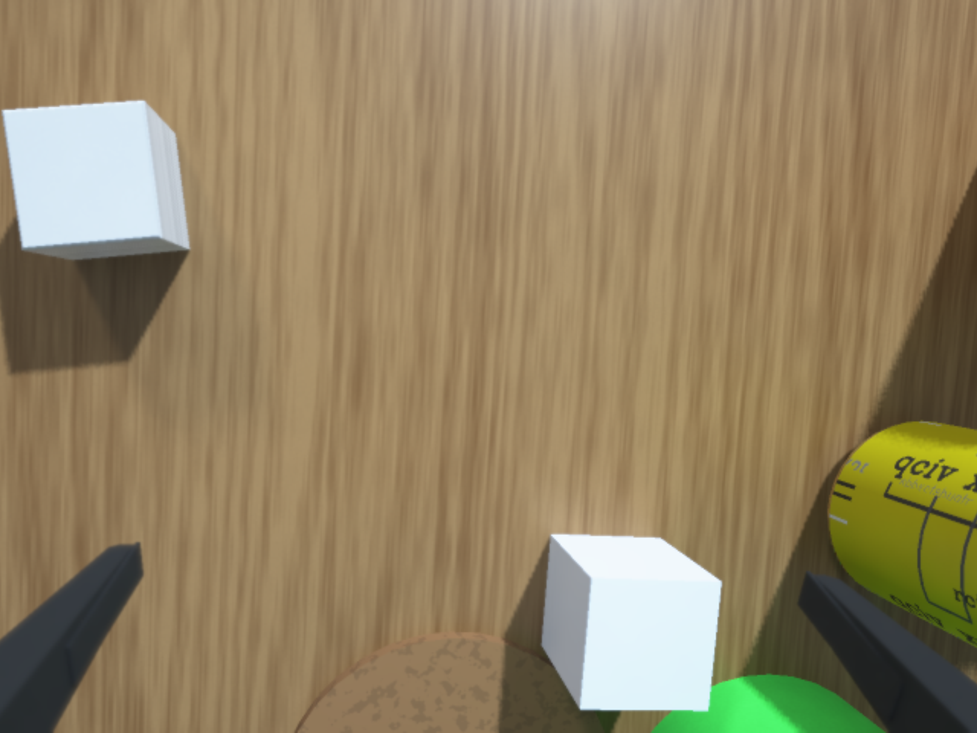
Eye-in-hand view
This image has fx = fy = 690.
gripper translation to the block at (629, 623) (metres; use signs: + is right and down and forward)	(+0.043, +0.050, +0.050)
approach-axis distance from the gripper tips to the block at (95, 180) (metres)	0.066
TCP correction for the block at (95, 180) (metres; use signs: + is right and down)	(-0.078, -0.051)
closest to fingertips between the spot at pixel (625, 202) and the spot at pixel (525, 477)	spot at pixel (525, 477)
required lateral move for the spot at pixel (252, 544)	left
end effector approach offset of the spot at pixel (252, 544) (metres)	0.074
